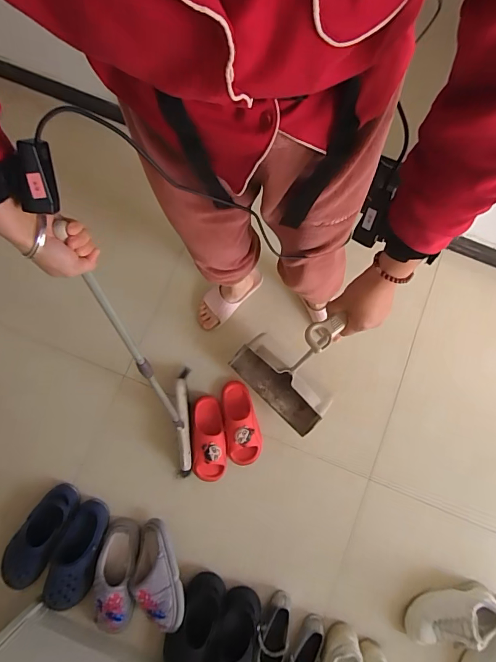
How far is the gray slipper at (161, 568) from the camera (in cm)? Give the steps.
Opposite edges: (146, 521), (172, 633)
Actual size across the view ~ 31.4 cm
Size in pixels = sqrt((172 - 146)**2 + (633 - 521)**2) = 115 px
Focal length ~ 400 px
Depth = focal length * actual size / size in pixels = 400 * 31.4 / 115 = 109.2 cm
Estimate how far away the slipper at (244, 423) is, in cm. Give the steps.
Opposite edges: (236, 380), (247, 465)
Actual size across the view ~ 25.8 cm
Size in pixels = sqrt((247 - 236)**2 + (465 - 380)**2) = 86 px
Depth = focal length * actual size / size in pixels = 400 * 25.8 / 86 = 120.0 cm
